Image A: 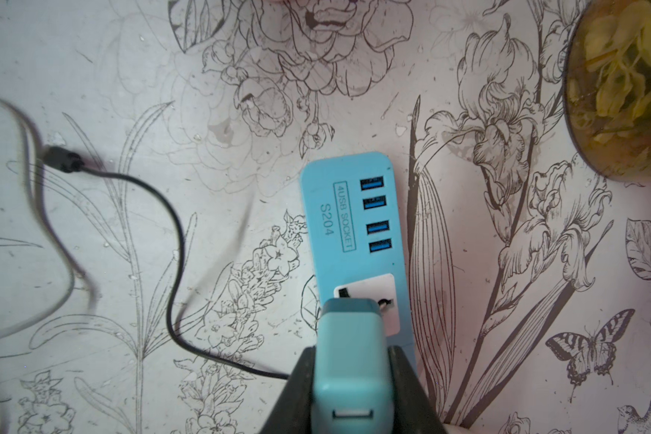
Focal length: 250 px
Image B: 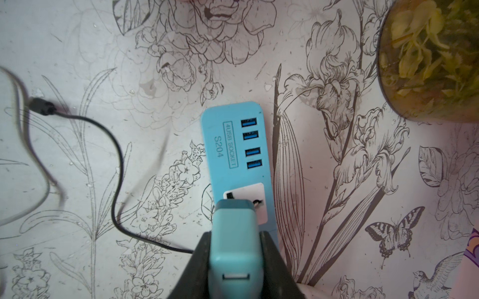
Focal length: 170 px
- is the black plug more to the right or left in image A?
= left
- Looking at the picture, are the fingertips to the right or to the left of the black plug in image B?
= right
